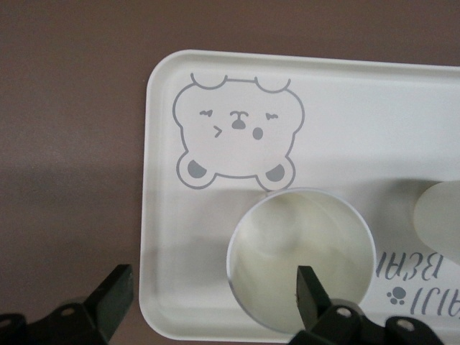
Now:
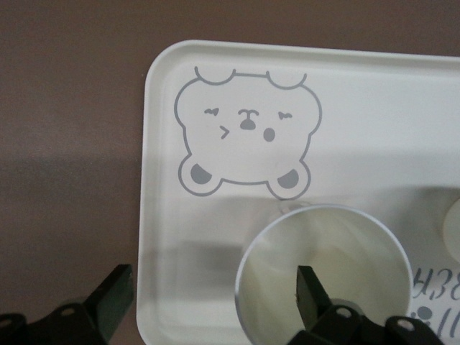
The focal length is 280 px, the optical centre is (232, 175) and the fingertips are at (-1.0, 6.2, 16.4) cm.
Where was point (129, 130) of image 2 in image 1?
[131, 130]
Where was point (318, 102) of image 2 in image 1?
[301, 104]
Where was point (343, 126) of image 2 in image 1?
[324, 126]
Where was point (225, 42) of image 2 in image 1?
[218, 51]
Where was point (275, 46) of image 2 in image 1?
[262, 55]
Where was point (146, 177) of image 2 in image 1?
[147, 172]
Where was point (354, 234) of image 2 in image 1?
[333, 222]
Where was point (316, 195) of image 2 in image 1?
[300, 186]
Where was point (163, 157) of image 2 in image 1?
[163, 154]
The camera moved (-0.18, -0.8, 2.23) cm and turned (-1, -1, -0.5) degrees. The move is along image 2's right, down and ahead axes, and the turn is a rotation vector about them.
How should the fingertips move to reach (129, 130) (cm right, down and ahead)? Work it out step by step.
In image 1: (131, 130)
Lens distortion: small
Corrected for the turn = (131, 130) rotated by (1, 1, 0.5) degrees = (137, 124)
Shift in x = 137 − 129 = 8 px, too small to triangulate
Depth by eye ≈ 19.9 cm
Right of the camera = (x − centre x) × depth ÷ focal length = (129 − 232) × 19.9 ÷ 280 = -7.3 cm
Down from the camera = (y − centre y) × depth ÷ focal length = (130 − 175) × 19.9 ÷ 280 = -3.2 cm
Offset = (right, down, depth) − fingertips = (-7.3, -3.2, 19.9) − (-1.0, 6.2, 16.4) = (-6.3, -9.4, 3.5) cm
Between the fingers? no
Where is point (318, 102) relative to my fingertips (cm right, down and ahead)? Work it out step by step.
In image 1: (301, 104)
Lens distortion: small
Corrected for the turn = (301, 104) rotated by (1, 1, 0.5) degrees = (307, 99)
Shift in x = 307 − 318 = -11 px
Pixels from centre = 307 − 232 = 75 px
Depth = (focal length × move right − pixels from centre × move ahead) ÷ shift = (280 × (-0.18) − 75 × 2.23) ÷ (-11) = (-50.4 − 167.25) ÷ (-11) = -217.65 ÷ (-11) = 19.8 cm
Right of the camera = (x − centre x) × depth ÷ focal length = (318 − 232) × 19.8 ÷ 280 = 6.1 cm
Down from the camera = (y − centre y) × depth ÷ focal length = (102 − 175) × 19.8 ÷ 280 = -5.2 cm
Offset = (right, down, depth) − fingertips = (6.1, -5.2, 19.8) − (-1.0, 6.2, 16.4) = (7.1, -11.4, 3.4) cm
Between the fingers? no
